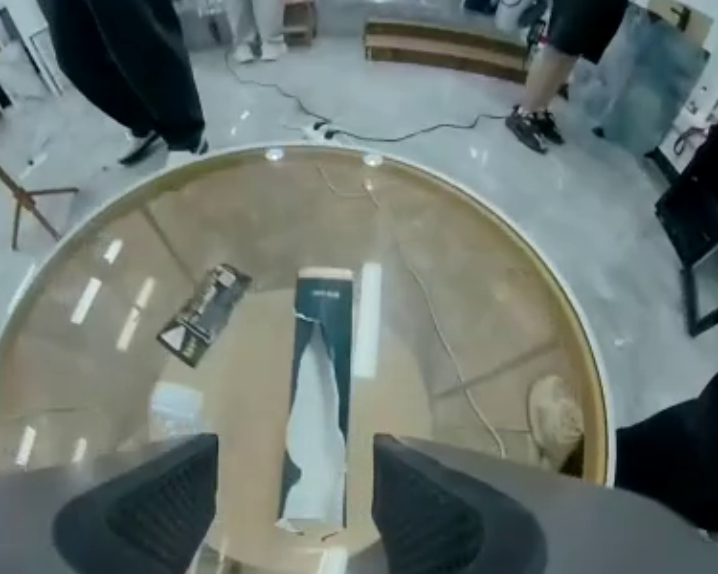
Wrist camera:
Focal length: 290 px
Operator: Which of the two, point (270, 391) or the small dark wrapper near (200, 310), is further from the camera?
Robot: Point (270, 391).
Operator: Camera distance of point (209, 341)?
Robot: 20.2 cm.
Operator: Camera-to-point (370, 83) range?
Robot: 146.7 cm.
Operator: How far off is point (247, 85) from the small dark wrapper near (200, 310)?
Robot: 180.5 cm.
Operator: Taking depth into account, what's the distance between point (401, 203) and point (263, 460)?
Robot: 41.4 cm.
